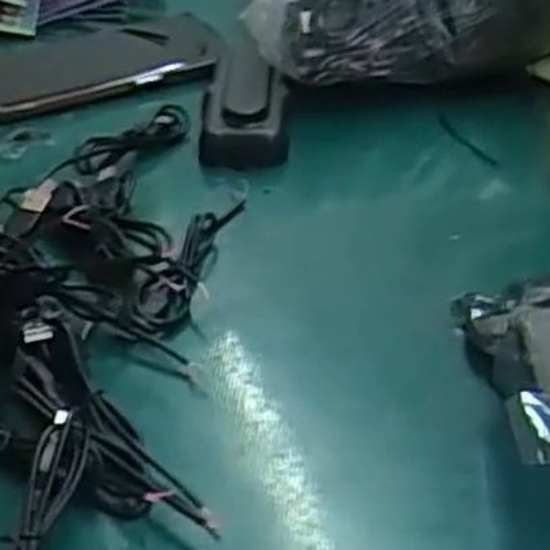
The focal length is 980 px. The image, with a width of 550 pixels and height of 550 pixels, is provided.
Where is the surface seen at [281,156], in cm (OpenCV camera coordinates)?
(0.4, -6.6, 54.5)

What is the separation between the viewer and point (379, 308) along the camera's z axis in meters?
0.460

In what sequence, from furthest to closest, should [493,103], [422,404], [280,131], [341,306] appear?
1. [493,103]
2. [280,131]
3. [341,306]
4. [422,404]

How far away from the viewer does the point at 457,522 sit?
367mm

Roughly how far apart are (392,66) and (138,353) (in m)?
0.251

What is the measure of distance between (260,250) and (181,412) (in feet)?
0.403

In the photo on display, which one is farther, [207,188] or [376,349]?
[207,188]

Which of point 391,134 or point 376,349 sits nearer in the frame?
point 376,349

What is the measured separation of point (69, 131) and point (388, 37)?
0.637 ft

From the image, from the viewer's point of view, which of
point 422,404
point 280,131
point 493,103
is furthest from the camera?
point 493,103

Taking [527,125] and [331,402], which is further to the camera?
[527,125]

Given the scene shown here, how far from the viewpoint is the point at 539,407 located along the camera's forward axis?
0.328 meters

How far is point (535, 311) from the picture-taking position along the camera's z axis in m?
0.410

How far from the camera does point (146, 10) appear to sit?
687 millimetres

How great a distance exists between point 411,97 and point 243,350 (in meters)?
0.231

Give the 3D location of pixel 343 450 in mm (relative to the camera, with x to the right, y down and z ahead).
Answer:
(27, 69, 388)

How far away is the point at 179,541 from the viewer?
358 millimetres

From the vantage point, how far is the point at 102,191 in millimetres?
503

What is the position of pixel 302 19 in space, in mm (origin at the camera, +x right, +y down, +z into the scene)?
(15, -146, 557)

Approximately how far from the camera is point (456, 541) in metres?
0.361

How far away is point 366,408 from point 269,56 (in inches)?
9.75

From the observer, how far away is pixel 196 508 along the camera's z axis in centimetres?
35.9

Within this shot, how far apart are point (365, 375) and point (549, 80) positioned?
0.266 meters
